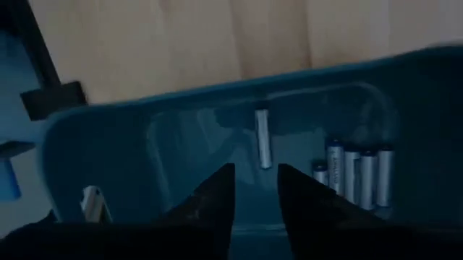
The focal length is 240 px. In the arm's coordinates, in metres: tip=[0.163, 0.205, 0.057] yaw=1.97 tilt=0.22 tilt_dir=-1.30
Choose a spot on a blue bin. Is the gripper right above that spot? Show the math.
Blue bin: at (140, 148)
Where the gripper would land: (266, 132)
Offset right in the image ≈ -0.090 m
Offset up in the image ≈ -0.016 m
Image right, in the arm's axes = (cos(yaw), sin(yaw)) = (cos(1.97), sin(1.97)) = (-0.389, 0.921)
Image up, in the arm's axes = (-sin(yaw), cos(yaw)) = (-0.921, -0.389)
Move = offset right · image right + offset up · image up = -0.090 · (-0.389, 0.921) + (-0.016) · (-0.921, -0.389) = (0.050, -0.077) m
New position = tip + move = (0.163, 0.205) + (0.050, -0.077) = (0.213, 0.128) m
Length of the move = √(0.050² + (-0.077)²) = 0.092 m
Lined up (within 0.02 m)? 0.092 ≥ 0.02, so no
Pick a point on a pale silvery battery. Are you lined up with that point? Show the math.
Pale silvery battery: at (386, 152)
Where the gripper would land: (266, 132)
Offset right in the image ≈ 0.077 m
Offset up in the image ≈ -0.008 m
Image right, in the arm's axes = (cos(yaw), sin(yaw)) = (cos(1.97), sin(1.97)) = (-0.389, 0.921)
Image up, in the arm's axes = (-sin(yaw), cos(yaw)) = (-0.921, -0.389)
Move = offset right · image right + offset up · image up = 0.077 · (-0.389, 0.921) + (-0.008) · (-0.921, -0.389) = (-0.023, 0.074) m
New position = tip + move = (0.163, 0.205) + (-0.023, 0.074) = (0.140, 0.279) m
Length of the move = √((-0.023)² + 0.074²) = 0.077 m
Lined up (within 0.02 m)? 0.077 ≥ 0.02, so no
